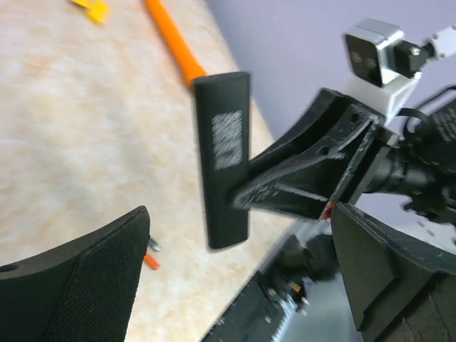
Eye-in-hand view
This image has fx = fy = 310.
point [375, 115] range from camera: 22.0 cm
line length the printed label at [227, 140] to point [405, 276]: 15.0 cm
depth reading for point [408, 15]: 66.2 cm
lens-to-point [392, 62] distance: 21.9 cm
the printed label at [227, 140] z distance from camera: 21.5 cm
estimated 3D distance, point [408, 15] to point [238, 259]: 64.8 cm
